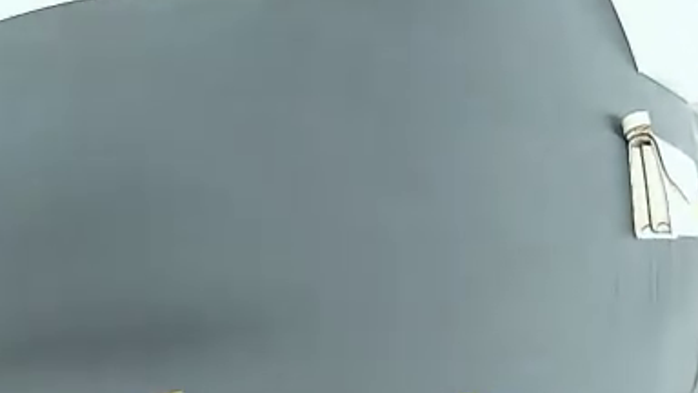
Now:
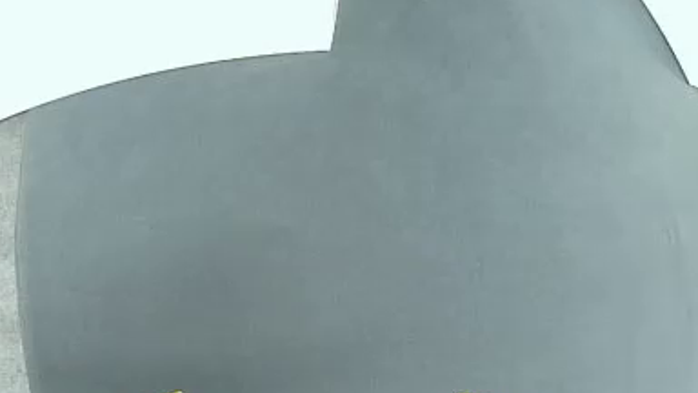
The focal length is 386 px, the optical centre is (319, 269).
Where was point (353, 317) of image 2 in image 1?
[286, 289]
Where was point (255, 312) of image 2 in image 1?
[177, 284]
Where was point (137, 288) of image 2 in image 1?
[43, 260]
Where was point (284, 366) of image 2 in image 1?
[211, 345]
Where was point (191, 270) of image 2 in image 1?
[104, 237]
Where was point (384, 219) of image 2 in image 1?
[322, 181]
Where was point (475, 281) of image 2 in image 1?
[414, 251]
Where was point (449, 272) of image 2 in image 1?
[389, 241]
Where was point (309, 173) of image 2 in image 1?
[242, 125]
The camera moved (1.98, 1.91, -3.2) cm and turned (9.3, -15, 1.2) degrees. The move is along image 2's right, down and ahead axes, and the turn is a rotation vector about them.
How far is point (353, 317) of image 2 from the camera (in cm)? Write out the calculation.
Same point in image 1: (286, 289)
Lens distortion: small
Corrected for the turn = (286, 289) rotated by (-9.3, 15, -1.2) degrees = (390, 354)
Disparity in x = 390 - 353 = 37 px
Pixels from centre = 390 - 319 = 71 px
Depth = (focal length × move right - pixels from centre × move ahead) / disparity = (386 × 1.98 - 71 × (-3.2)) / 37 = (764.28 - (-227.2)) / 37 = 991.48 / 37 = 26.8 cm
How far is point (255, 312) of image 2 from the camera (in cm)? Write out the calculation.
Same point in image 1: (177, 284)
Lens distortion: small
Corrected for the turn = (177, 284) rotated by (-9.3, 15, -1.2) degrees = (283, 347)
Disparity in y = 347 - 312 = 35 px
Pixels from centre = 347 - 269 = 78 px
Depth = (focal length × move down - pixels from centre × move ahead) / disparity = (386 × 1.91 - 78 × (-3.2)) / 35 = (737.26 - (-249.6)) / 35 = 986.86 / 35 = 28.2 cm
